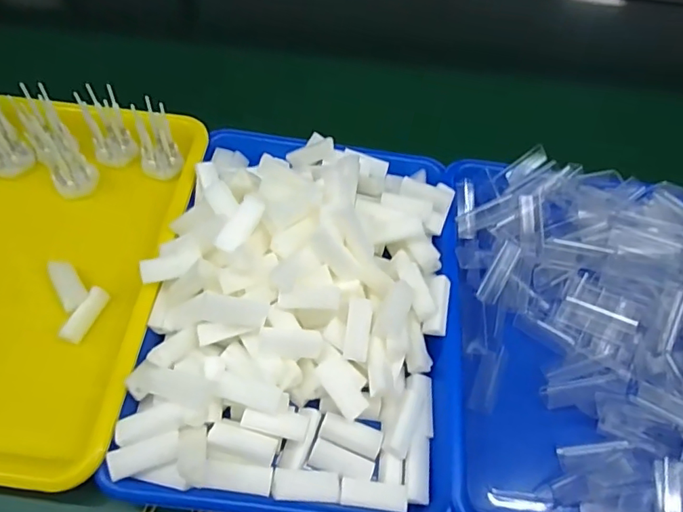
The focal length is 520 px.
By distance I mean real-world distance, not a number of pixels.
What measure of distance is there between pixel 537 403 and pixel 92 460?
33.0 cm

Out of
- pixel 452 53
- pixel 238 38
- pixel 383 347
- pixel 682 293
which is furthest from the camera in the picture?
pixel 452 53

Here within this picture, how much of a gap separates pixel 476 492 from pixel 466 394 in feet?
0.23

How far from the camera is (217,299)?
38.9 centimetres

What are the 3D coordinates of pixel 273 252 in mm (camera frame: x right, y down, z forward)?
(-52, -3, 400)

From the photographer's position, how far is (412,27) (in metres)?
1.88

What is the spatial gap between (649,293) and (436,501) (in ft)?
0.81

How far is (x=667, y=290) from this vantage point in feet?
1.41

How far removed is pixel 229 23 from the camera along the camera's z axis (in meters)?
1.47

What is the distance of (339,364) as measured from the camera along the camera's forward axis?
0.39 meters

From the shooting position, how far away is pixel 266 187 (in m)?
0.41

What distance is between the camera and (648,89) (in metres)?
1.50

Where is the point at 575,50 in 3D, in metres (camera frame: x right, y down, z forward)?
(0.780, -0.686, 1.741)

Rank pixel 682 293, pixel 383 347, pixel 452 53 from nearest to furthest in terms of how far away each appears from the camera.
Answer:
pixel 383 347, pixel 682 293, pixel 452 53

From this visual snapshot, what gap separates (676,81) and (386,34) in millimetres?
904

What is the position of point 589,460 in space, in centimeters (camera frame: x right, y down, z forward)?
(18.2, 15.1, 38.7)

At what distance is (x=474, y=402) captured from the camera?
16.04 inches

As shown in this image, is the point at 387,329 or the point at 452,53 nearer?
the point at 387,329

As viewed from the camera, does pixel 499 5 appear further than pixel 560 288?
Yes

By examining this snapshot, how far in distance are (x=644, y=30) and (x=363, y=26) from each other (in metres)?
0.96

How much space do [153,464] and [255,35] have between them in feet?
4.74

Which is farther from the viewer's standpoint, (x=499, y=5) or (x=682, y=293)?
(x=499, y=5)

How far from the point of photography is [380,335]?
0.38 metres
